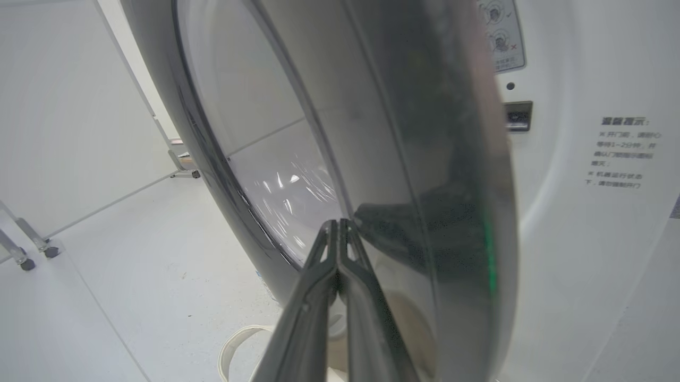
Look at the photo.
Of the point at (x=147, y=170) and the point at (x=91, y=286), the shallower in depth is the point at (x=91, y=286).
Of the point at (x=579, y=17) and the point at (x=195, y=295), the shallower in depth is the point at (x=579, y=17).
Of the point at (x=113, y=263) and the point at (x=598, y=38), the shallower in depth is the point at (x=598, y=38).
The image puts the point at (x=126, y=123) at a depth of 1.895m.
